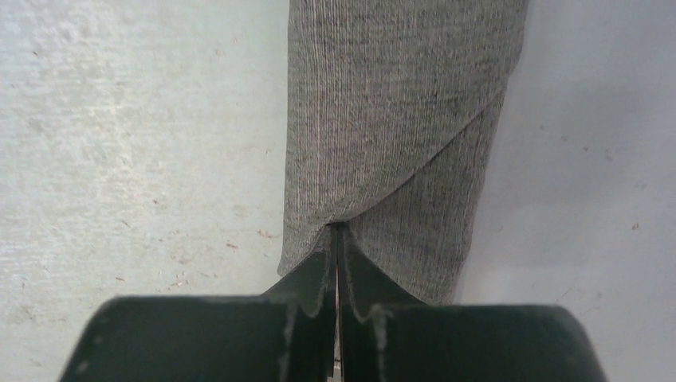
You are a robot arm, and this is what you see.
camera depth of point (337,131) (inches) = 5.3
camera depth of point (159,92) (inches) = 5.6
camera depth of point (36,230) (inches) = 6.4
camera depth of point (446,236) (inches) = 6.1
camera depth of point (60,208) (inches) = 6.3
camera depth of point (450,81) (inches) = 5.0
